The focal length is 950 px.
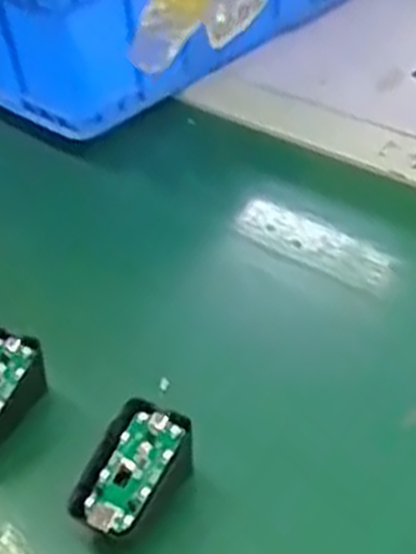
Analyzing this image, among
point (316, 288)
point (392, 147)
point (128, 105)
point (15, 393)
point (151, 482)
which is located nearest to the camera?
point (151, 482)

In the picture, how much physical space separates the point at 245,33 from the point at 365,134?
0.197 meters

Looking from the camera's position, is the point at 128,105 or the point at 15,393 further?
the point at 128,105

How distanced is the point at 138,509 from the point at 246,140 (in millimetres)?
393

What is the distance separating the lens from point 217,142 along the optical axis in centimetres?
81.1

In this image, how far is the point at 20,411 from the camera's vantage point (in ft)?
1.897

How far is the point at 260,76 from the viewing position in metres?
0.867

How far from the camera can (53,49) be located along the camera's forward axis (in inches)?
30.90

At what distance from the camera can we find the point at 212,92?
0.854 meters

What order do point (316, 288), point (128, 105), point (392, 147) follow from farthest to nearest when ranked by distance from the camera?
1. point (128, 105)
2. point (392, 147)
3. point (316, 288)

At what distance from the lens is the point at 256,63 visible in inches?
34.47

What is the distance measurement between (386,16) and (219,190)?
0.223m

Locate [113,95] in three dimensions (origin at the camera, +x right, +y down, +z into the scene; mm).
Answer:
(-79, -152, 791)

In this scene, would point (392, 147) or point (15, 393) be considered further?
point (392, 147)

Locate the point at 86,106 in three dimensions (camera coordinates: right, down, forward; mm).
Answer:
(-99, -141, 780)

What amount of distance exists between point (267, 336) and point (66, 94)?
29.9cm

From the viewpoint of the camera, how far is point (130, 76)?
0.790 metres

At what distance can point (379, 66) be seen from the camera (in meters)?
0.830

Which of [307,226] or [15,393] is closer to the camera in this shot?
[15,393]

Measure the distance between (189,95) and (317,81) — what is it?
117 millimetres

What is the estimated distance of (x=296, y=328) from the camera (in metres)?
0.625

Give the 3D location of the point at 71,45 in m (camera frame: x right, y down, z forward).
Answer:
(-0.111, -0.190, 0.773)

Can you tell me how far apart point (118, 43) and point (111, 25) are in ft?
0.061
